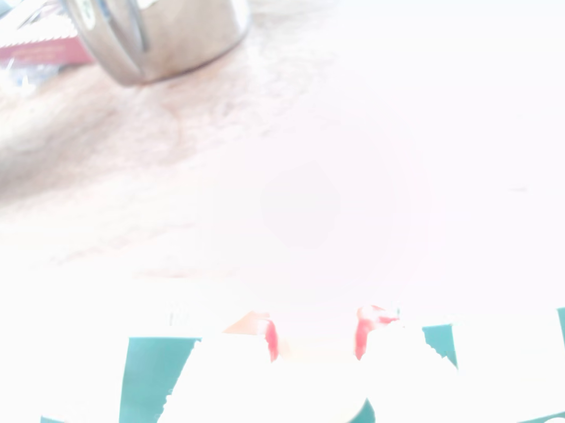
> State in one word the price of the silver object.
Unknown
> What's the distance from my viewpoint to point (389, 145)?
around 201 mm
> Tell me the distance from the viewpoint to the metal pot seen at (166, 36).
around 250 mm
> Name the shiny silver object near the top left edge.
It is a metal container, such as a mug or pot, with a handle.
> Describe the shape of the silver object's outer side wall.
Curved and rounded
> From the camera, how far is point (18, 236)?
around 214 mm
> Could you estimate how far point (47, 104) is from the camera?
around 296 mm
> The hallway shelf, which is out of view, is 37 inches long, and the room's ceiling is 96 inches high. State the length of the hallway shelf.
The hallway shelf is 37 inches long.
